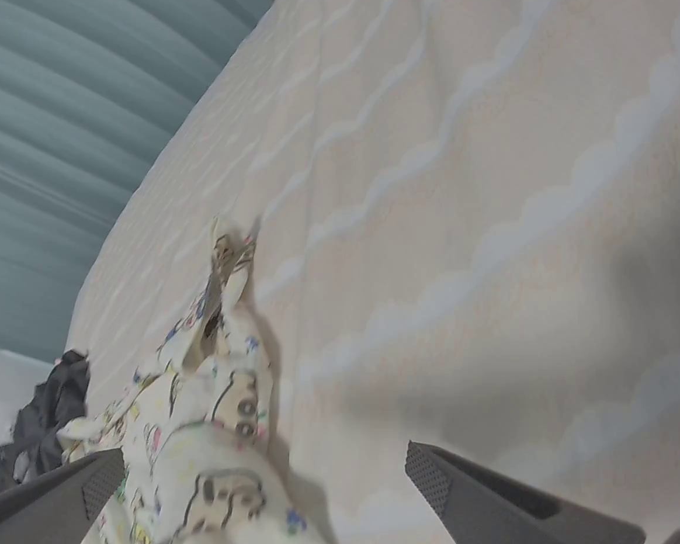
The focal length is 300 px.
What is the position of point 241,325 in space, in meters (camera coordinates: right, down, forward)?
(-0.063, 0.035, 0.188)

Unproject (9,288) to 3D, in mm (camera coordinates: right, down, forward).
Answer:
(-2108, 53, 1209)

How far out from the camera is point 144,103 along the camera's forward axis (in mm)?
1034

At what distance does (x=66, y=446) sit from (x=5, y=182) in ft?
4.84

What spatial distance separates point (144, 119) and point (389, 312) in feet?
4.74

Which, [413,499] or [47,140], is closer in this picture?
[413,499]

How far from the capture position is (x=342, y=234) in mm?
181

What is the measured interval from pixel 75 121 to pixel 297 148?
1.38 m

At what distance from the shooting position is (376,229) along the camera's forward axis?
16.8 cm

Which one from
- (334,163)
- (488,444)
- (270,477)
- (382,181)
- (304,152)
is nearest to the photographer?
(488,444)

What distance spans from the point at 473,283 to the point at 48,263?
2.12 m

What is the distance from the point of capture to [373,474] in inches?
4.41

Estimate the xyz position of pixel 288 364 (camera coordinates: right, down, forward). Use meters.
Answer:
(-0.028, 0.053, 0.166)

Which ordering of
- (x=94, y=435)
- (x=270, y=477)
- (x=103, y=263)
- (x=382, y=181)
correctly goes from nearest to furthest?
1. (x=270, y=477)
2. (x=382, y=181)
3. (x=94, y=435)
4. (x=103, y=263)

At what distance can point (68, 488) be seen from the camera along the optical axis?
0.04 metres

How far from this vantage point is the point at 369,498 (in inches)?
4.22

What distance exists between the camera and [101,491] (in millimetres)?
55

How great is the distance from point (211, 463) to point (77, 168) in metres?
1.58

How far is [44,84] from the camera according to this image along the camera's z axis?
75.0 cm

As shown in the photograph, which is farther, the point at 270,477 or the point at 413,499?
the point at 270,477

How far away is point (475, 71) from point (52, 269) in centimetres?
214.7

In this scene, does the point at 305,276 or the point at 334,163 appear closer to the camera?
the point at 305,276

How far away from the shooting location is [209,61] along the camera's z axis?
3.442 feet
